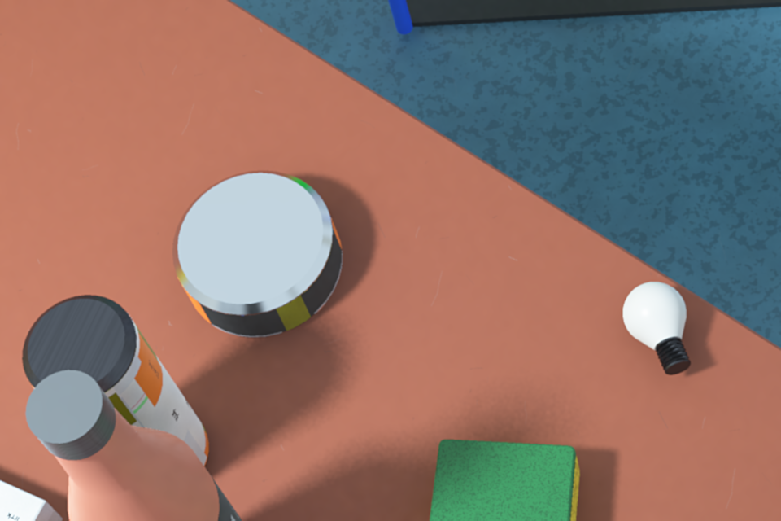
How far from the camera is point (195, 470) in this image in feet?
2.482

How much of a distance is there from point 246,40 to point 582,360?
0.283 metres

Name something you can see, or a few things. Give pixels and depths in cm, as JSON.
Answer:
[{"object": "bulb", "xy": [659, 323], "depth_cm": 88.1}]

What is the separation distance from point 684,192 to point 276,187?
811mm

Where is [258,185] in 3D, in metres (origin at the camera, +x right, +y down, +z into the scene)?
(-0.069, -0.039, 0.948)

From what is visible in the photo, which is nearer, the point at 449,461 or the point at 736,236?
the point at 449,461

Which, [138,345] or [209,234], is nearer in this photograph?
[138,345]

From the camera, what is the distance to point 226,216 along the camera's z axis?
37.11 inches

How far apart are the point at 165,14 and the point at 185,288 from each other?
204 mm

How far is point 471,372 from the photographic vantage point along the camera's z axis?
91.5 cm

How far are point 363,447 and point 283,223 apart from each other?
4.85 inches

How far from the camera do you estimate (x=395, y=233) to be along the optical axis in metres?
0.961

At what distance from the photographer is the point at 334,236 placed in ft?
3.075

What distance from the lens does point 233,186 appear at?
95.1 cm

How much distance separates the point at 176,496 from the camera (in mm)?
741

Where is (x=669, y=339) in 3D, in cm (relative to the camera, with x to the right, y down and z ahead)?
(13.6, 3.9, 88.1)

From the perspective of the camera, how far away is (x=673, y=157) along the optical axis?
170.5 centimetres
